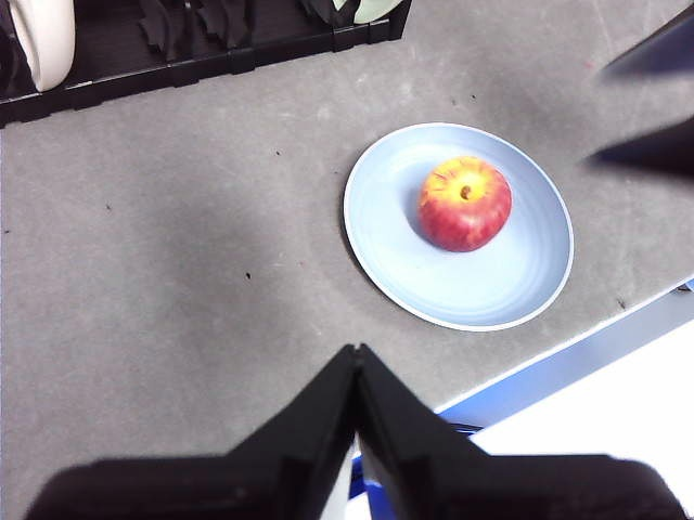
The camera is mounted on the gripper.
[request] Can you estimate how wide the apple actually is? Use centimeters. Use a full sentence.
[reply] Side to side, the width of the apple is about 7.7 cm.
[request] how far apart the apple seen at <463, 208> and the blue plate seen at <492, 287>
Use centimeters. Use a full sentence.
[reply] The distance separating the apple seen at <463, 208> and the blue plate seen at <492, 287> is roughly 7.4 cm.
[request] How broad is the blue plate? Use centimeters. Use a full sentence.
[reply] The blue plate is roughly 19.6 cm across.
